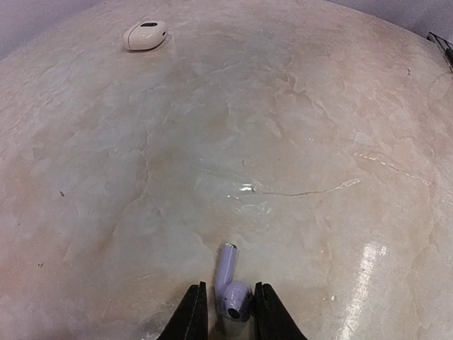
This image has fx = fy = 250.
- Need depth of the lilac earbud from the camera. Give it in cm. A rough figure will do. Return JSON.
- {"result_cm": 9}
